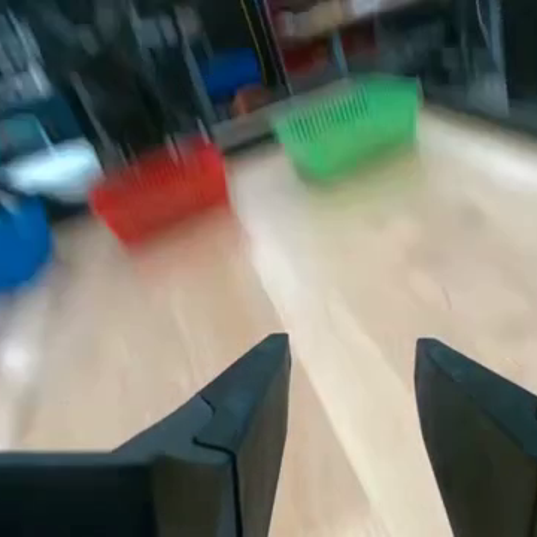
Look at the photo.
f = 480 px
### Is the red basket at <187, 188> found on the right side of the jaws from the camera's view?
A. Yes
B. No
B.

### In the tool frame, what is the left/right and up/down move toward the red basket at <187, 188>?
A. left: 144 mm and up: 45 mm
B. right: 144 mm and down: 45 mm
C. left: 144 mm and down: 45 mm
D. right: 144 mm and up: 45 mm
C.

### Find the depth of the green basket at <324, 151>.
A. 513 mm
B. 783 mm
A.

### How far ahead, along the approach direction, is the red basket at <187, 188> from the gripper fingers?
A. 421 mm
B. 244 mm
A.

